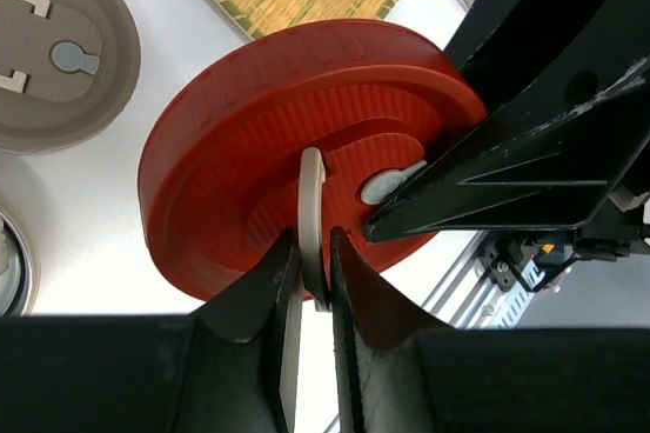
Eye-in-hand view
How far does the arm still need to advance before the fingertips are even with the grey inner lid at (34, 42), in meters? Roughly 0.132 meters
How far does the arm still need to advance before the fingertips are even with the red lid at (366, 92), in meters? Roughly 0.012 meters
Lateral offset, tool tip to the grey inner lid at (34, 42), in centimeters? 15.2 centimeters to the left
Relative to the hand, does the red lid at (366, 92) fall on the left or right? Right
